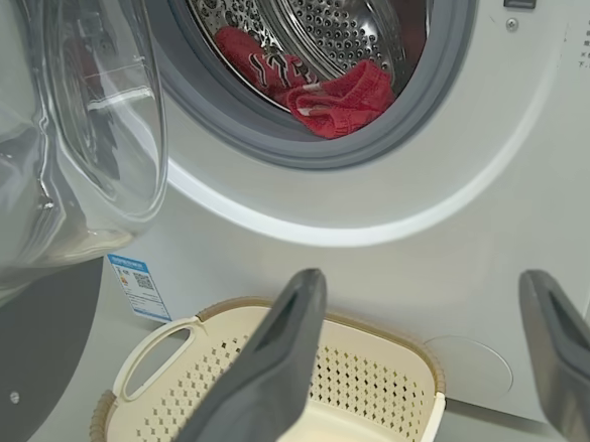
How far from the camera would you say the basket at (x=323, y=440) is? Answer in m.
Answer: The basket at (x=323, y=440) lies at roughly 0.545m from the camera.
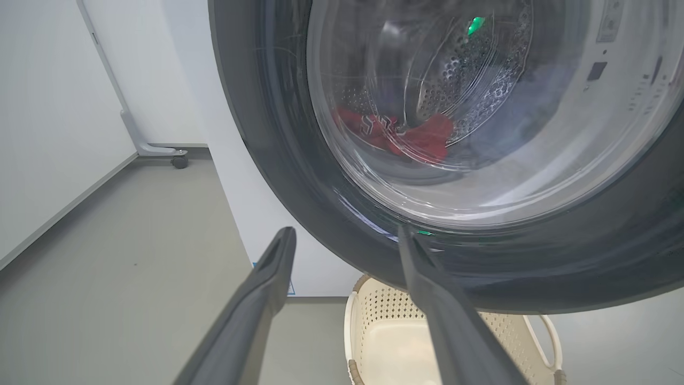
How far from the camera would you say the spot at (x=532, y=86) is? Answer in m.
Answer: The spot at (x=532, y=86) lies at roughly 0.308m from the camera.
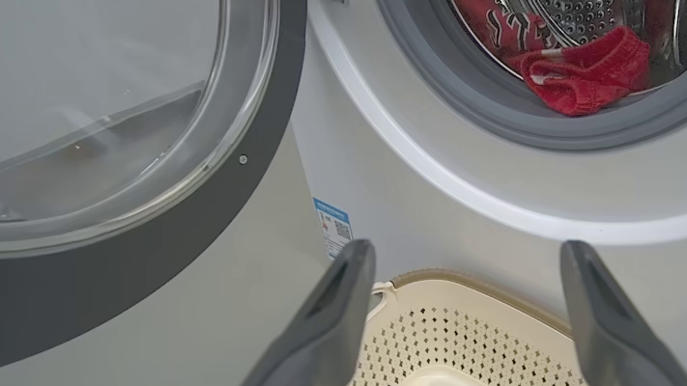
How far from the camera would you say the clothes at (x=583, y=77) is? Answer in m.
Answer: The clothes at (x=583, y=77) lies at roughly 0.372m from the camera.
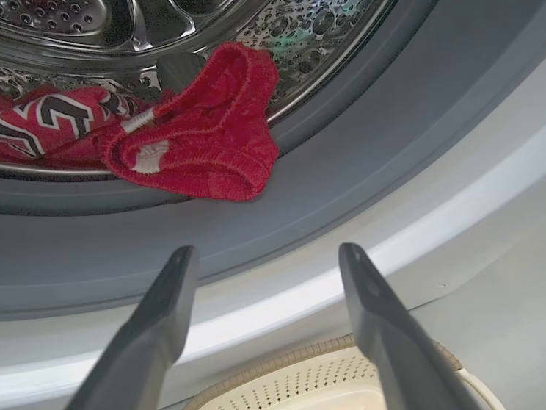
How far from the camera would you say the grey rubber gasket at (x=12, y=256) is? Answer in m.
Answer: The grey rubber gasket at (x=12, y=256) lies at roughly 0.166m from the camera.
